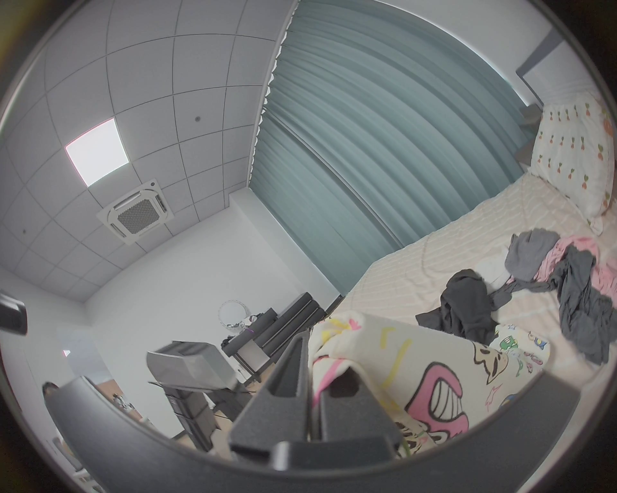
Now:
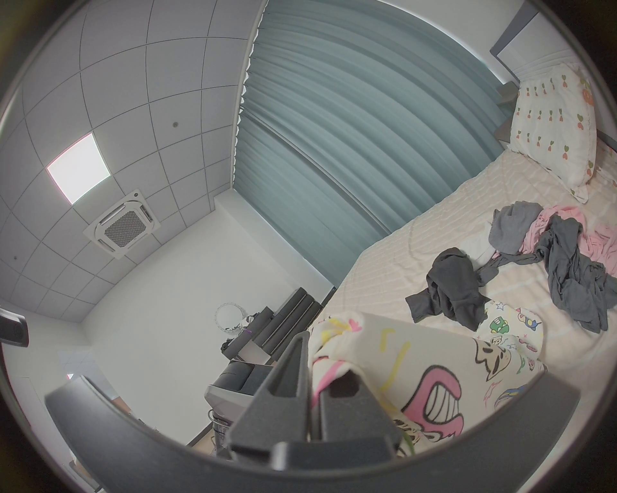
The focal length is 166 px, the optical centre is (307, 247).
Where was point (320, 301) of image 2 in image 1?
[325, 308]
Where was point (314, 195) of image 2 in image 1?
[329, 202]
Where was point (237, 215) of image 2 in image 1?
[251, 214]
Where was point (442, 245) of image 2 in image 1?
[456, 264]
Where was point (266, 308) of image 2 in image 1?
[270, 309]
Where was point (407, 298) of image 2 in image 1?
[417, 316]
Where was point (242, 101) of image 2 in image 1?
[265, 102]
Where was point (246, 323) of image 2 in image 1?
[249, 322]
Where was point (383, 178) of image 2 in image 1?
[400, 190]
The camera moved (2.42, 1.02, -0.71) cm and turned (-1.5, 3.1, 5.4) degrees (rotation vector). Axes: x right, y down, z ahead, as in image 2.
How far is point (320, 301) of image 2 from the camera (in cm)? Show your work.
In image 1: (325, 308)
Lens distortion: small
With the camera's turn undone = (325, 308) rotated by (1.5, -3.1, -5.4) degrees = (321, 301)
Disparity in x = 321 - 320 = 1 px, too small to triangulate
Depth by eye: about 287.3 cm
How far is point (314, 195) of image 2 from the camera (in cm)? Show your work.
In image 1: (329, 202)
Lens distortion: small
With the camera's turn undone = (329, 202) rotated by (1.5, -3.1, -5.4) degrees = (316, 196)
Disparity in x = 316 - 314 = 2 px, too small to triangulate
Depth by eye: about 206.1 cm
